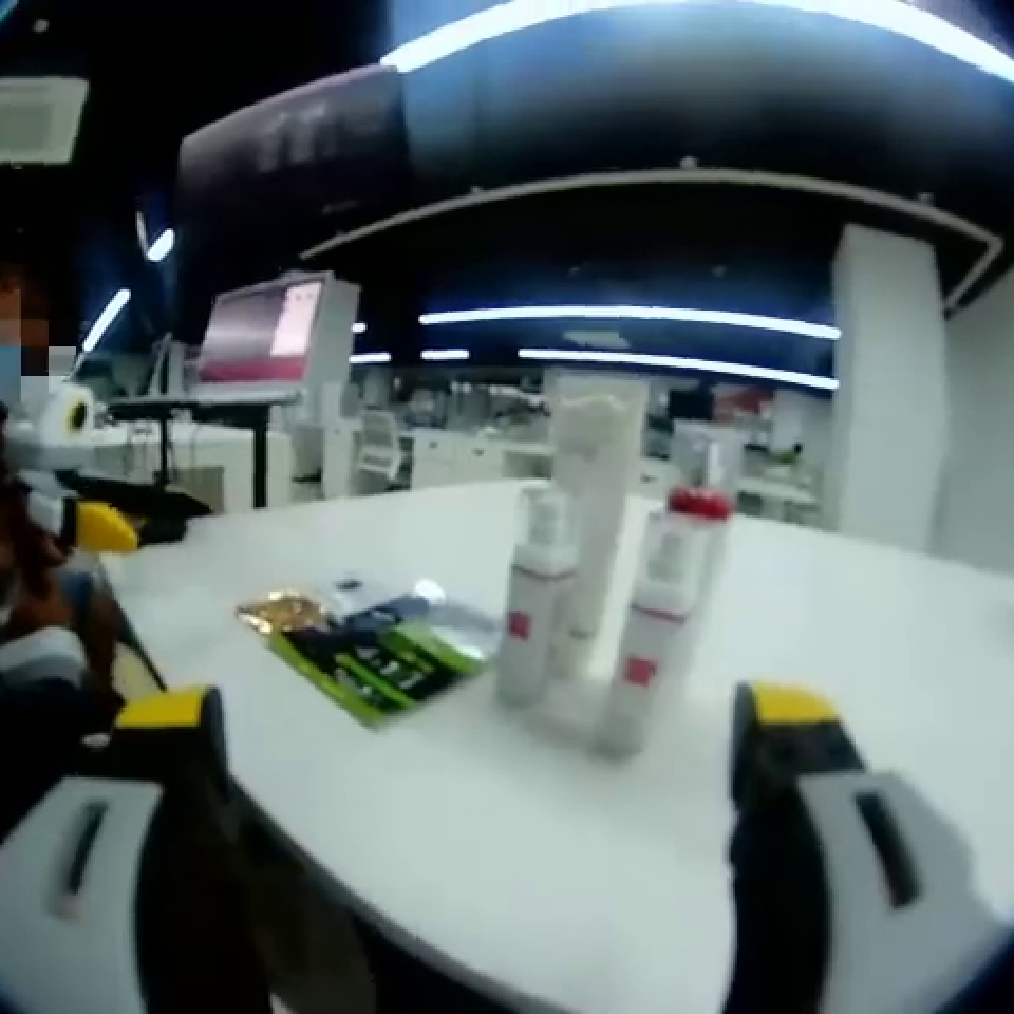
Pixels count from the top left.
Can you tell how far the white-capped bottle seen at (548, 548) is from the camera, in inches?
8.7 in
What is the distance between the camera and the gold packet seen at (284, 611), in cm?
31.9 cm
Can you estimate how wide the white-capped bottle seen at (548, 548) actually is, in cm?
3.1 cm
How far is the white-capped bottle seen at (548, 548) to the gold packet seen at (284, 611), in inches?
8.8 in
